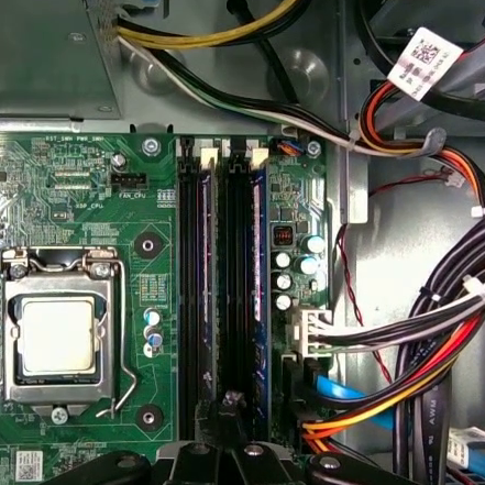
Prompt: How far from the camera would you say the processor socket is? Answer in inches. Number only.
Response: 7

